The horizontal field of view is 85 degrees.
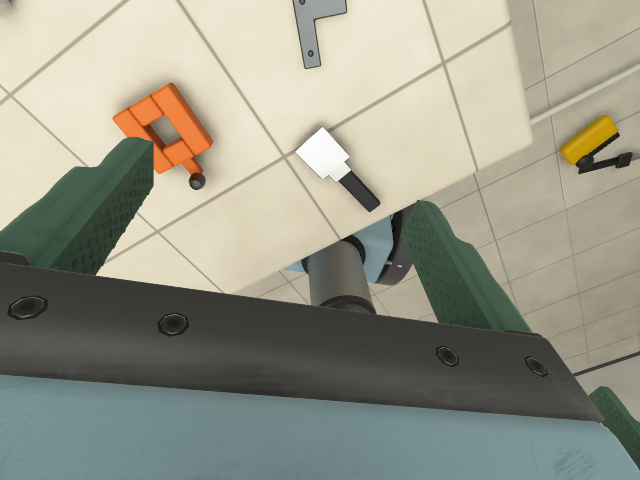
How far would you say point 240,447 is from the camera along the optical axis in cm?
4.5

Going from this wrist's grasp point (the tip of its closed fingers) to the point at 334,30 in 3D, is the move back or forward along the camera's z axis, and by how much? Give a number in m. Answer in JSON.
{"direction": "forward", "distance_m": 0.193}

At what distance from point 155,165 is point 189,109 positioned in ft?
0.244

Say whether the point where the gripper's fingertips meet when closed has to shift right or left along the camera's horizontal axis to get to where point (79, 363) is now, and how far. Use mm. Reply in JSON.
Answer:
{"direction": "left", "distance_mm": 21}

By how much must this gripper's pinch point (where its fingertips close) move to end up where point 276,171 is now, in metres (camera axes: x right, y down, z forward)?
(-0.041, -0.063, 0.276)

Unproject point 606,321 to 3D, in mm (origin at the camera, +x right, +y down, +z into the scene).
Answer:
(1616, 460, 1977)

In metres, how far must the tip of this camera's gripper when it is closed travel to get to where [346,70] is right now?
0.270

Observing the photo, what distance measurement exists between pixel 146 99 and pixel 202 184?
9.9 centimetres

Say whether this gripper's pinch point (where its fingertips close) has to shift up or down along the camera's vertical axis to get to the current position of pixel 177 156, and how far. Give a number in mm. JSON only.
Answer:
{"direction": "up", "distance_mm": 72}

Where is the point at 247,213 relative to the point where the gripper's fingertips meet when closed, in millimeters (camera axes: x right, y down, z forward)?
(-83, -14, 308)

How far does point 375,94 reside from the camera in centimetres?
38.3

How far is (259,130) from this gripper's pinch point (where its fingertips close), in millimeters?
272

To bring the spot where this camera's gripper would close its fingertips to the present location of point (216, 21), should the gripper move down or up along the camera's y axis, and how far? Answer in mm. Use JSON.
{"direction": "up", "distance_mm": 187}

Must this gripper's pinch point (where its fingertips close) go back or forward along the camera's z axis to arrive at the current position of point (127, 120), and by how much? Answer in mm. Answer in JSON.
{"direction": "forward", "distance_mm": 209}

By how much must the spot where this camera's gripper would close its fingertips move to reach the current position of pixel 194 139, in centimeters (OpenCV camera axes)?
(-12.2, -8.8, 22.6)

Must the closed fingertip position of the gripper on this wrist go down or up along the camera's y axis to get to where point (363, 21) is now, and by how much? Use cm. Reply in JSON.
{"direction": "up", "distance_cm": 19.3}

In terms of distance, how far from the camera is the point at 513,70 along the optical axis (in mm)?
379

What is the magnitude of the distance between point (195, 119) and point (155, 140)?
5.0 cm

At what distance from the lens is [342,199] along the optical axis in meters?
0.457

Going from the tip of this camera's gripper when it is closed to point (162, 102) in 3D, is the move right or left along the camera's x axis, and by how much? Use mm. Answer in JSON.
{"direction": "left", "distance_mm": 146}
